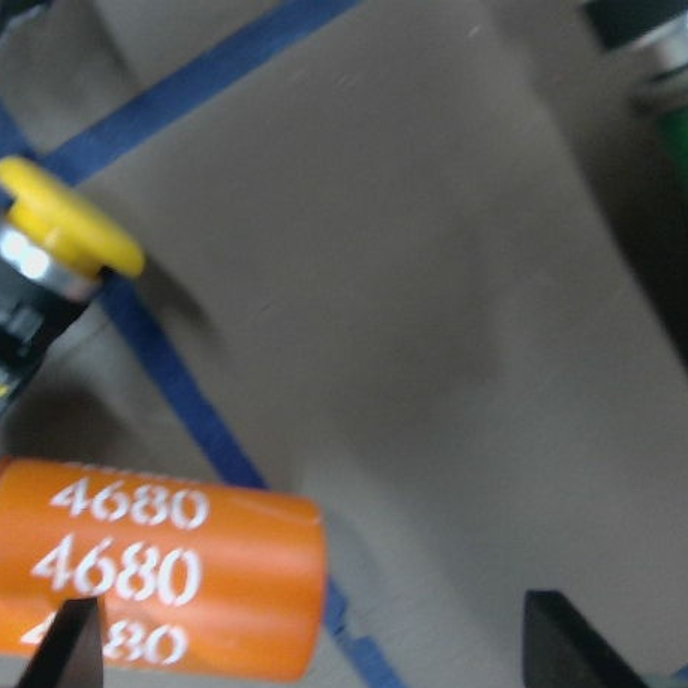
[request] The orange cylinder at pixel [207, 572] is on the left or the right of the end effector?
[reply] Left.
